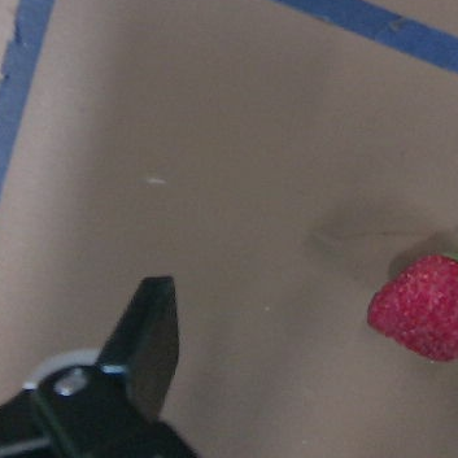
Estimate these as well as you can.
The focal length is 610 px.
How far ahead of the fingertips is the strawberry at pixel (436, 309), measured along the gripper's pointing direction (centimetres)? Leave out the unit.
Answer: 2.2
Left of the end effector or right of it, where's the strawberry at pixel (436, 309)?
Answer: right
